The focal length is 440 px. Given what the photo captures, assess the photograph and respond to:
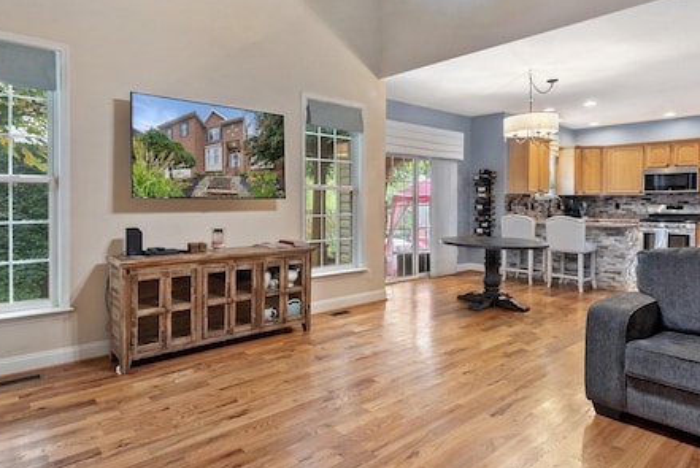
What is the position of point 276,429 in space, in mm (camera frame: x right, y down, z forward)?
(-395, 1019, 2378)

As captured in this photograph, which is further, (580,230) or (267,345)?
(580,230)

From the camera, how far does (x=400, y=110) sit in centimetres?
648

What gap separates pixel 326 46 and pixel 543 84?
2.81 m

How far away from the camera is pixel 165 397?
2.68 m

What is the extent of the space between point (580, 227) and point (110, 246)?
5525 millimetres

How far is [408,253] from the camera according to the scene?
690 cm

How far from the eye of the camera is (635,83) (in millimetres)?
5646

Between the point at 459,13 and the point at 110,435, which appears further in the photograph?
the point at 459,13

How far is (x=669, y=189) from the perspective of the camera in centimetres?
802

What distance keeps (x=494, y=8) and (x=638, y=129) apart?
576cm

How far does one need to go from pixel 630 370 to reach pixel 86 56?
13.1 feet

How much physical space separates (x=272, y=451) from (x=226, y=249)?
1905 millimetres

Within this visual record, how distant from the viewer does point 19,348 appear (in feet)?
9.50

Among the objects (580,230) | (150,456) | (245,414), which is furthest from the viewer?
(580,230)

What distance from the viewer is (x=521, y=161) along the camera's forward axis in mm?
7563

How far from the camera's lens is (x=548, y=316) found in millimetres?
4876

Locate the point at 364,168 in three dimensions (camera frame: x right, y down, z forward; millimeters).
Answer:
(143, -755, 5097)

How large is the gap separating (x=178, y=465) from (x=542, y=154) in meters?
7.53

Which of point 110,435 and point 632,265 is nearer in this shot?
point 110,435

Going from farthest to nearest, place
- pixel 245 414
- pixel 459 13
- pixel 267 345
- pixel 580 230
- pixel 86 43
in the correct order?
1. pixel 580 230
2. pixel 459 13
3. pixel 267 345
4. pixel 86 43
5. pixel 245 414

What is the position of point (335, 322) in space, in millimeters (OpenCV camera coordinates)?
(-161, 856, 4411)

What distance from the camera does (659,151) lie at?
8.21 m
